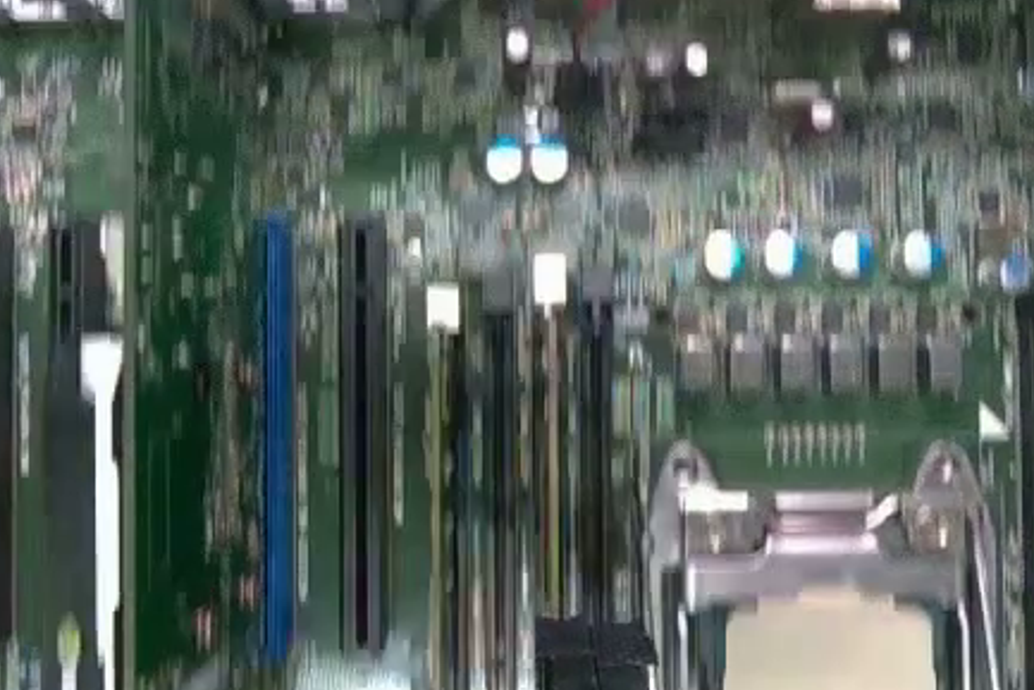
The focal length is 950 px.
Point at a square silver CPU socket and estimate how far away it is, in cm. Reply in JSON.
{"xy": [820, 605], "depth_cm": 19.4}
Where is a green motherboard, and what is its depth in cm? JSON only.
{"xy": [201, 433], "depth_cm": 16.0}
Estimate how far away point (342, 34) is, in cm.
20.6
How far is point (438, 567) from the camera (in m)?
0.200
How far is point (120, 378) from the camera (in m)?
0.135
